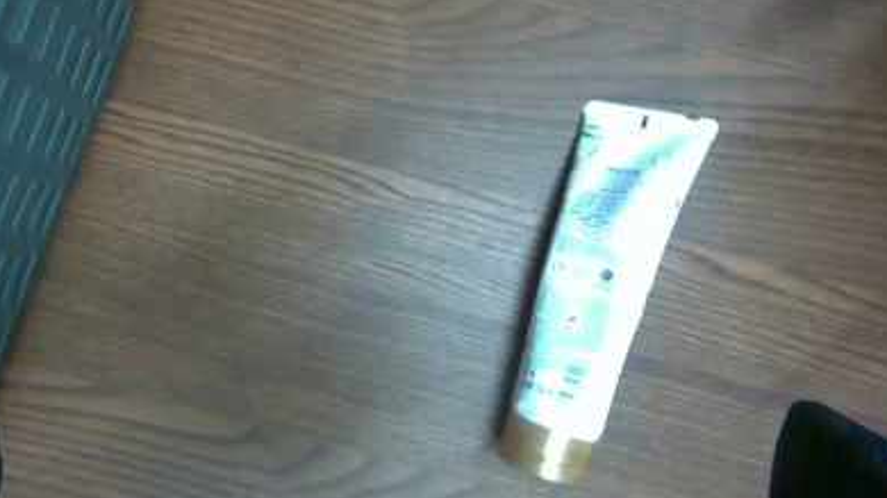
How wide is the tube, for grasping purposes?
~5.5 centimetres
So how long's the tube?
~21.6 centimetres
